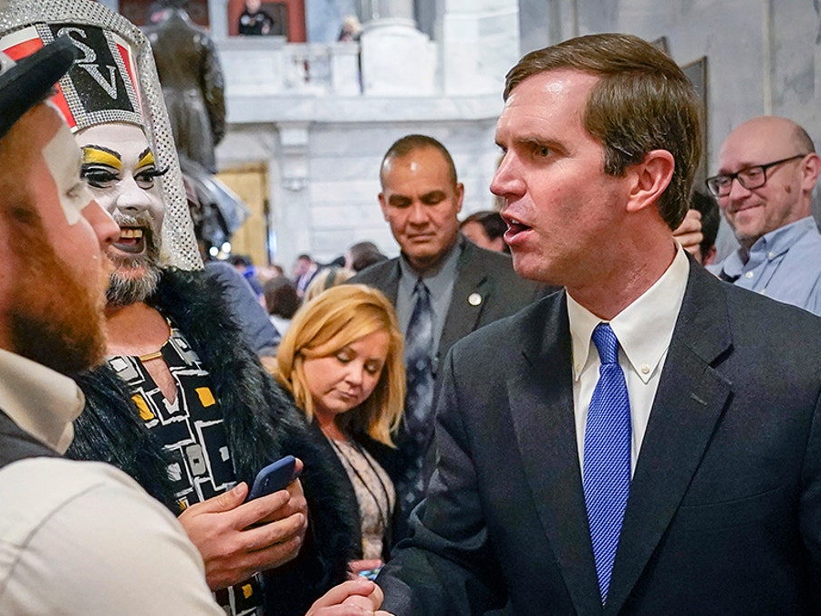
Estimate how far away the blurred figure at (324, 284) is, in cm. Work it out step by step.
Opposite edges: (303, 301), (354, 272)
Real size ≈ 26.2 cm
Size in pixels = sqrt((354 - 303)^2 + (301 - 272)^2) = 59 px
Focal length ≈ 980 px
Depth = focal length * real size / size in pixels = 980 * 26.2 / 59 = 435.2 cm
